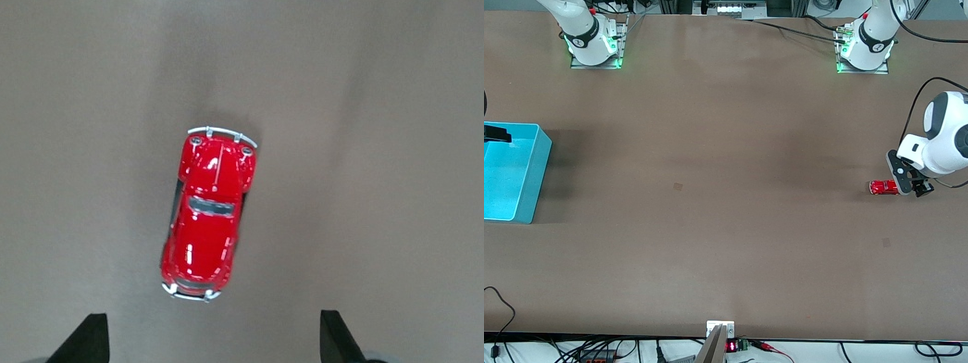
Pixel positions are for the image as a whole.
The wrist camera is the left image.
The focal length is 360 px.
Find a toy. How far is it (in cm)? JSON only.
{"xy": [208, 226], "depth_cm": 21.2}
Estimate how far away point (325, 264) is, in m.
0.262
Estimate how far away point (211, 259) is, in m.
0.219
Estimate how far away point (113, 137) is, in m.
0.226
